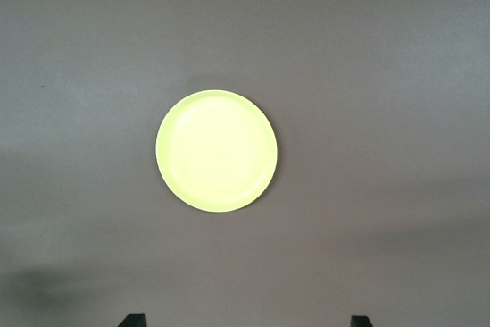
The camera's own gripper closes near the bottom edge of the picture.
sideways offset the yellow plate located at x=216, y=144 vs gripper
0.076 m to the left
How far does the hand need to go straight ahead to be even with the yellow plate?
0.381 m
